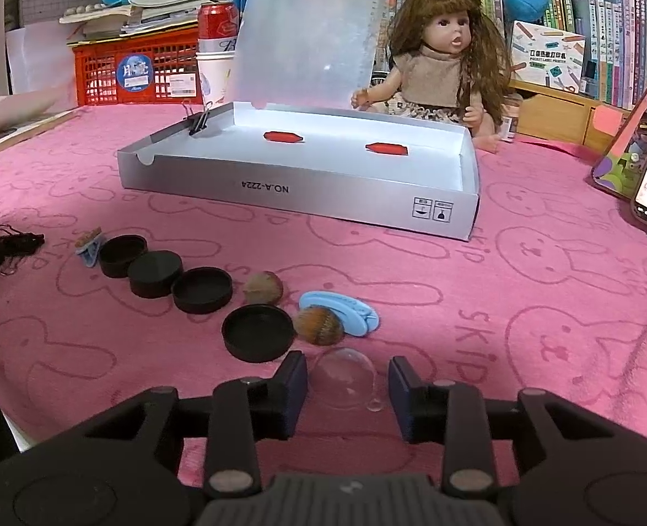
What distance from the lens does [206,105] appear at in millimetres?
633

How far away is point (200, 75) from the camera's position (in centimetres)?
60.6

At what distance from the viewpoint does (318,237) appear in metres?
0.276

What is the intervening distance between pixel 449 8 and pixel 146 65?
56.3 cm

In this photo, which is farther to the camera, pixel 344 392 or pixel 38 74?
pixel 38 74

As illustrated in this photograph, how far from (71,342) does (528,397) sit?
20.5 cm

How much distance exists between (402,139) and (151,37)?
529 mm

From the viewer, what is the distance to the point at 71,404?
150mm

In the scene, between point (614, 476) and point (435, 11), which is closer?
point (614, 476)

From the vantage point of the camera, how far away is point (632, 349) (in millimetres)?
182

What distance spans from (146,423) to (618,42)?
719 mm

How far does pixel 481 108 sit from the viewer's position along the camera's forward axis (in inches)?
18.97

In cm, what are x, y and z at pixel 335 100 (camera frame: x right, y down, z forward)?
(1.6, -23.8, 57.1)

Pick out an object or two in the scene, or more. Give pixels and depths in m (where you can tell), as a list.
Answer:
- doll (443, 62): 0.493 m
- clear dome (346, 379)
- pink bunny-print cloth (550, 299): 0.224 m
- blue clip (349, 313): 0.189 m
- grey box (297, 200): 0.299 m

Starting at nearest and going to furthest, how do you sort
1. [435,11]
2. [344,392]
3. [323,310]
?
[344,392] < [323,310] < [435,11]

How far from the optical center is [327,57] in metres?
0.565

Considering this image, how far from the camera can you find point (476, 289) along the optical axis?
0.232m

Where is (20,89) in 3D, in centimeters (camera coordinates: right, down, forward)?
(-62.6, -35.0, 61.0)
